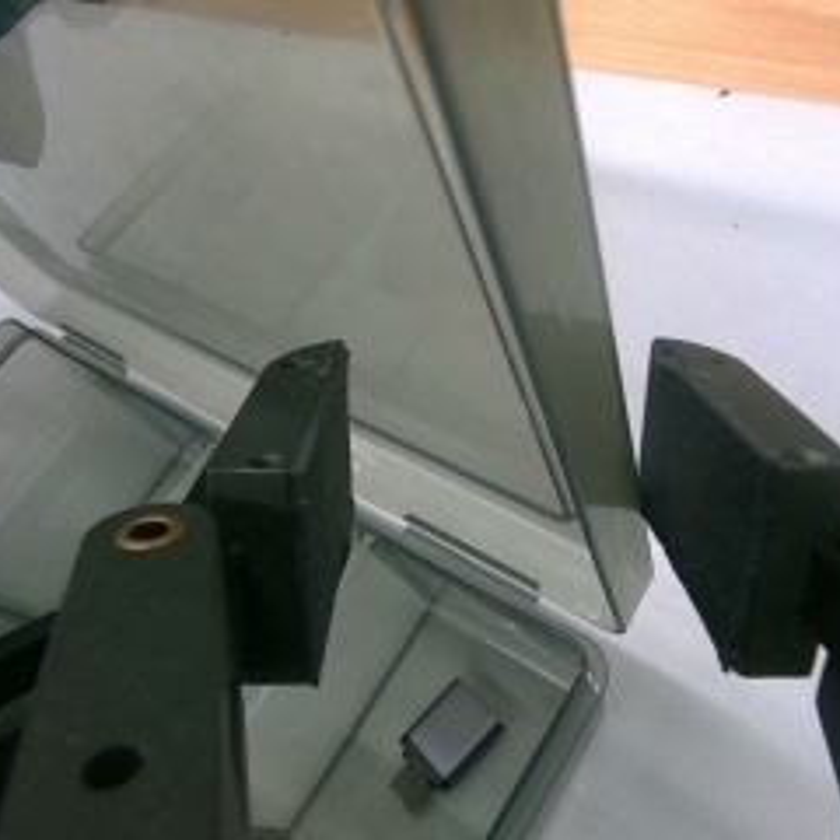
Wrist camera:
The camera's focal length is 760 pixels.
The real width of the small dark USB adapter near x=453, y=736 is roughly 14 millimeters.
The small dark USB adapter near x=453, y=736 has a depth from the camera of 159 millimeters.
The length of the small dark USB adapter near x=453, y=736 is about 27 millimeters.
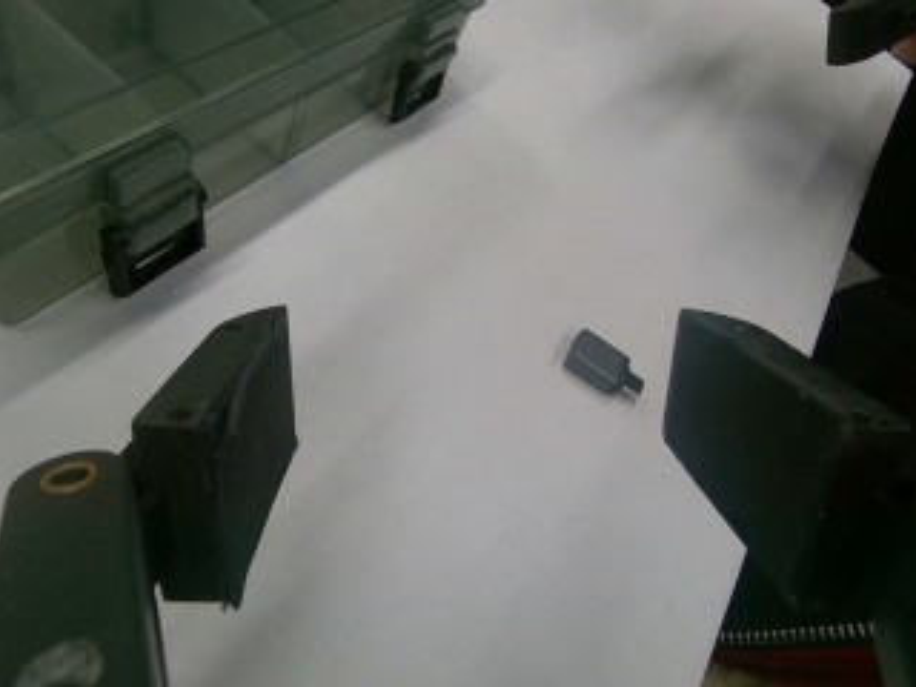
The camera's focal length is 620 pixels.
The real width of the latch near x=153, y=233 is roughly 27 millimeters.
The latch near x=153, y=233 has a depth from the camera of 146 millimeters.
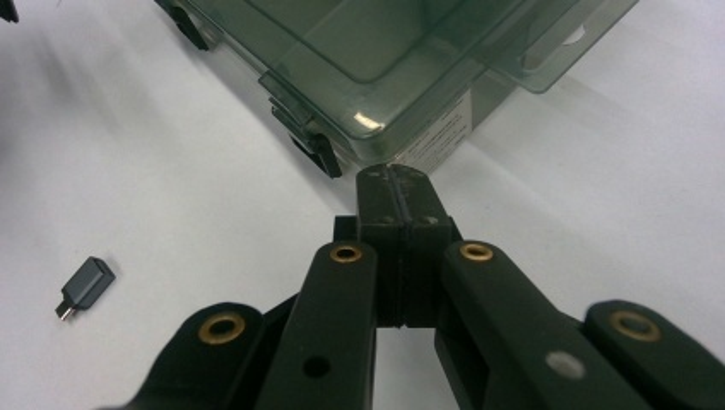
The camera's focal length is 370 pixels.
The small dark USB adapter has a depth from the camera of 156 millimeters.
